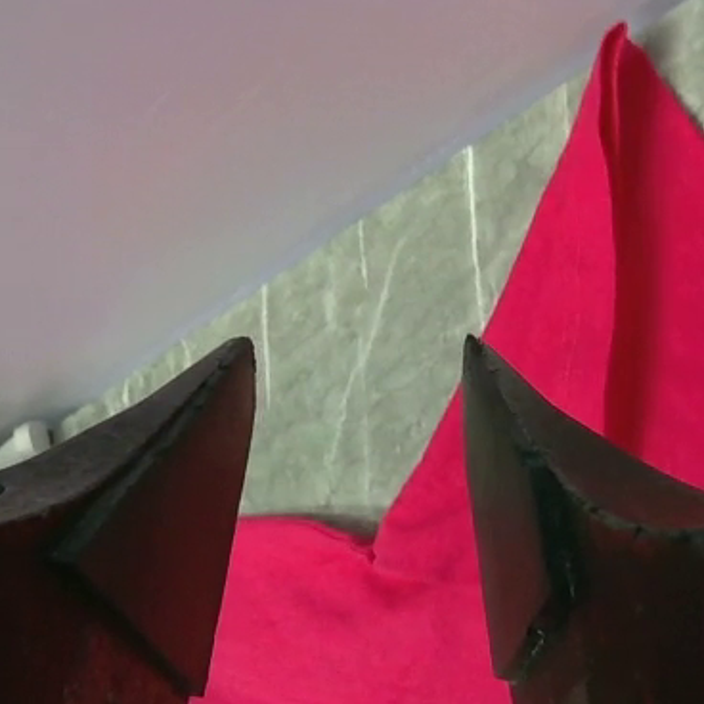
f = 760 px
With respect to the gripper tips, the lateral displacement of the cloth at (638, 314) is 85 millimeters right.
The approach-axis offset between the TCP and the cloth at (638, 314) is 58 millimeters.
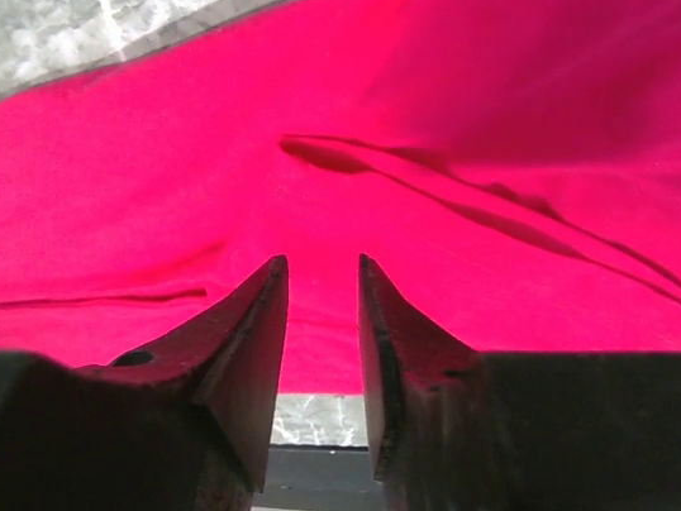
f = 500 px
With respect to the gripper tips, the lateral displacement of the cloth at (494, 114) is 50 millimeters right.
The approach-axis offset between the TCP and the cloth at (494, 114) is 32 millimeters.
